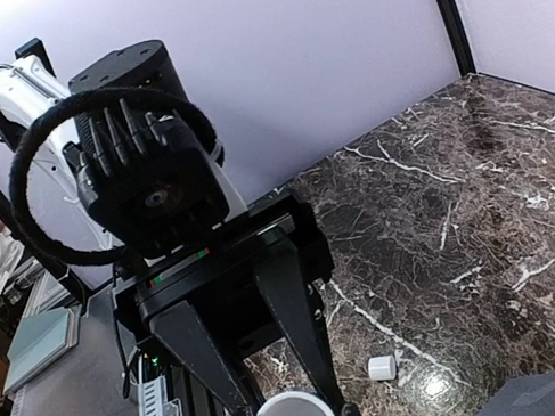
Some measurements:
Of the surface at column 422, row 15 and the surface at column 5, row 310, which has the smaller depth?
surface at column 422, row 15
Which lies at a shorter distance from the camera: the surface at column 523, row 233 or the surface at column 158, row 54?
surface at column 158, row 54
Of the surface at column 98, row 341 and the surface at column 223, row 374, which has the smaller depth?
surface at column 223, row 374
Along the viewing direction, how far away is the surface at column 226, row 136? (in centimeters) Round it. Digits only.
73
